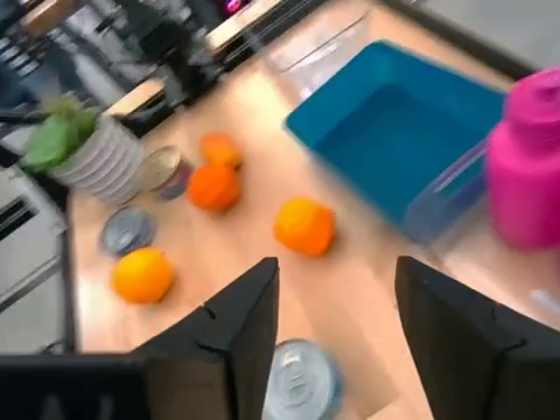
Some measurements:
From the viewpoint of this photo, the spot at (401, 368) is three hundred sixty-four millimetres away.
distance from the spot at (75, 373) to the spot at (517, 88) is roughly two hundred ninety-six millimetres
From where the picture was taken, the spot at (517, 88) is about two hundred forty-seven millimetres away.
When the spot at (75, 373) and the spot at (139, 294) are compared by camera distance, the farther is the spot at (139, 294).
Between the spot at (286, 95) and the spot at (419, 366), the one that comes first in depth is the spot at (419, 366).
The z-distance from the camera to the spot at (550, 239) is three hundred thirty-nine millimetres.
Between the spot at (401, 368) and the spot at (286, 95), the distance is four hundred seventy-one millimetres.
